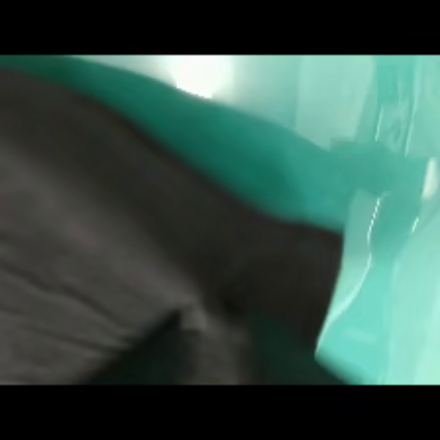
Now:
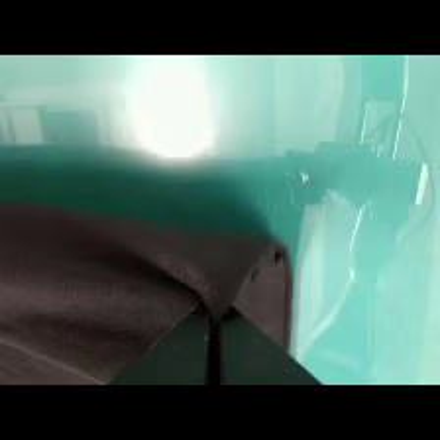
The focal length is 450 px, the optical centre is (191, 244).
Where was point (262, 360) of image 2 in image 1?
on the gripper
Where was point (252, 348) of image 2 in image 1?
on the gripper
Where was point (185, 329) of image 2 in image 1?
on the gripper
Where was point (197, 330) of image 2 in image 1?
on the gripper
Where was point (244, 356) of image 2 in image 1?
on the gripper
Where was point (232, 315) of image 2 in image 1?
on the gripper
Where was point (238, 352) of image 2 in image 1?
on the gripper
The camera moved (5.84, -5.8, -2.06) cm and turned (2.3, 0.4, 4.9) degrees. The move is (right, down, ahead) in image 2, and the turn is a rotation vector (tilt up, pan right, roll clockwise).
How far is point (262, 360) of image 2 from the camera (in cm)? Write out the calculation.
Same point in image 1: it moves with the camera, so can't triangulate
Estimated depth ≈ 11.6 cm
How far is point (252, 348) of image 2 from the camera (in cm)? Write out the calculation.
Same point in image 1: it moves with the camera, so can't triangulate
Estimated depth ≈ 12.3 cm
